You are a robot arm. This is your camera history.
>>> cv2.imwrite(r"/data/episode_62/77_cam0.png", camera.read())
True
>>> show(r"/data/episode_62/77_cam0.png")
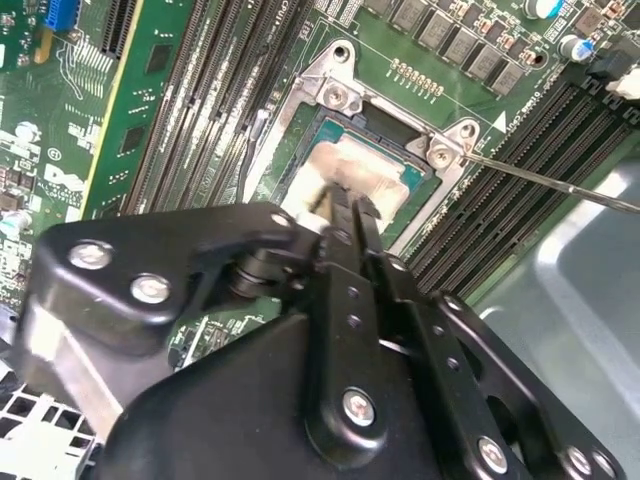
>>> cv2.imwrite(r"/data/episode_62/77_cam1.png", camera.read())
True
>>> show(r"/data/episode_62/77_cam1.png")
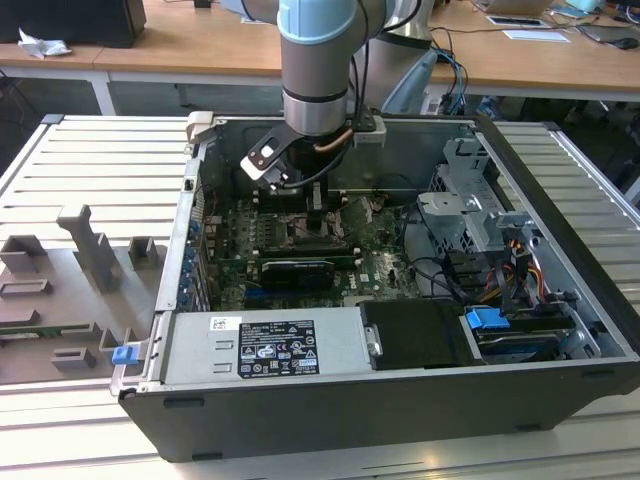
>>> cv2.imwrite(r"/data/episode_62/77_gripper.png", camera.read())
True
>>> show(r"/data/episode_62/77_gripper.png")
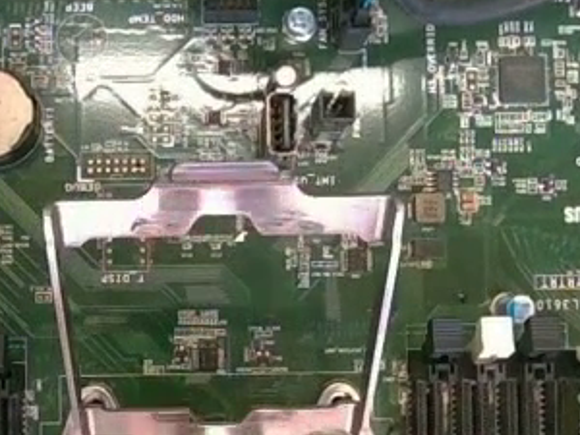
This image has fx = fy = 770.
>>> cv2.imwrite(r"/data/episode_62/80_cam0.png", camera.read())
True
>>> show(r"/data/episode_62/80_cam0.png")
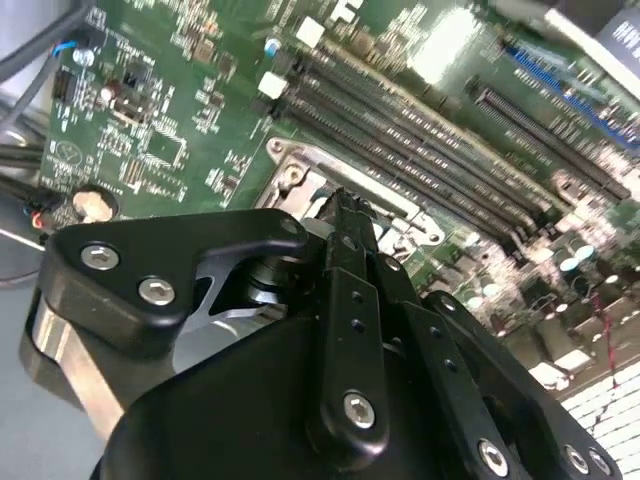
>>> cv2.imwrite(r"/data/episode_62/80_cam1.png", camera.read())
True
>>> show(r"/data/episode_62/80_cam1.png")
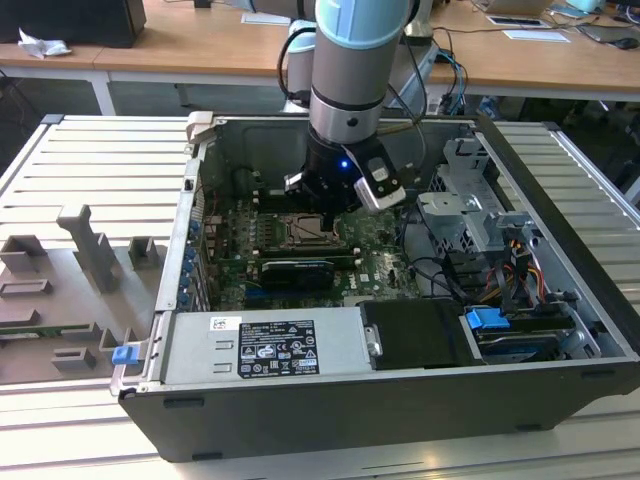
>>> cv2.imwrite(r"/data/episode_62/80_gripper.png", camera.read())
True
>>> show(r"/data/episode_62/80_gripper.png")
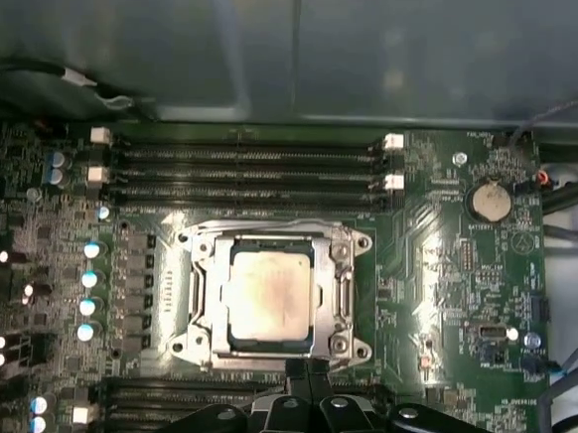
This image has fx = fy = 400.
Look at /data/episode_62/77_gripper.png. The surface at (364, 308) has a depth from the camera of 0.177 meters.
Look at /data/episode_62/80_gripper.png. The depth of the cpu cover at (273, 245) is 0.204 meters.
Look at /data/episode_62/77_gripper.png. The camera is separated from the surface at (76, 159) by 0.175 meters.
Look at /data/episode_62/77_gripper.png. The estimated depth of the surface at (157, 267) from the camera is 0.173 meters.
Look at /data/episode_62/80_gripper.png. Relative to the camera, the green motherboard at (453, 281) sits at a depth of 0.205 meters.
